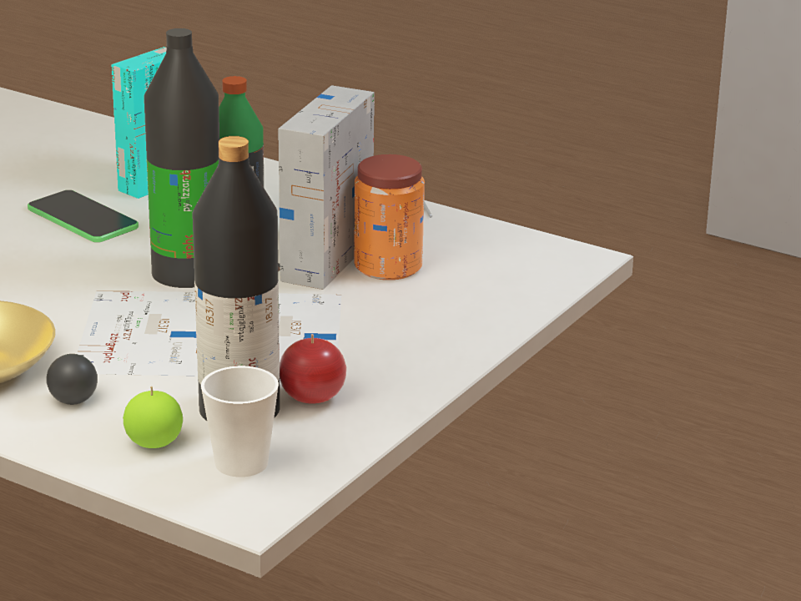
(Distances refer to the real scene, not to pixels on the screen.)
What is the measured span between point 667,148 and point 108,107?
1330 mm

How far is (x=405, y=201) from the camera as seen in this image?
239.8cm

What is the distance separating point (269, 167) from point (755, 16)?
1.493 meters

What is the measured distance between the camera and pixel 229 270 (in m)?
2.035

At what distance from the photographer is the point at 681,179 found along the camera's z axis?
14.504 ft

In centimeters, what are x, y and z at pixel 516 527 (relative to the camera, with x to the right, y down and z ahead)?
(18.3, 36.0, 314.6)

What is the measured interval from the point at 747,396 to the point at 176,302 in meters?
1.466

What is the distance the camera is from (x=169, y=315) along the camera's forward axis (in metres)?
2.350

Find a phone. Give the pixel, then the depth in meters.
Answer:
[83,215], 2.584 meters

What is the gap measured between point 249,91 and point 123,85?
2285 millimetres

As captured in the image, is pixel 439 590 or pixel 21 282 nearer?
pixel 21 282

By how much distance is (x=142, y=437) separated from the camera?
6.731ft

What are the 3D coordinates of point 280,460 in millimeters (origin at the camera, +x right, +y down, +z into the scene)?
(-124, 166, 2062)

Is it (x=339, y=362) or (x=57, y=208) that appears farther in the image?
(x=57, y=208)

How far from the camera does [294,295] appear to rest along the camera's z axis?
94.70 inches

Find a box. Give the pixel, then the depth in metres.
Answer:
(321, 184), 2.357 metres

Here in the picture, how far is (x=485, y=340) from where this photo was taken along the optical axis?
2.307 m

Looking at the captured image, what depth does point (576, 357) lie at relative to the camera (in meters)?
3.660

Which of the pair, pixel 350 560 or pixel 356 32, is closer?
pixel 350 560
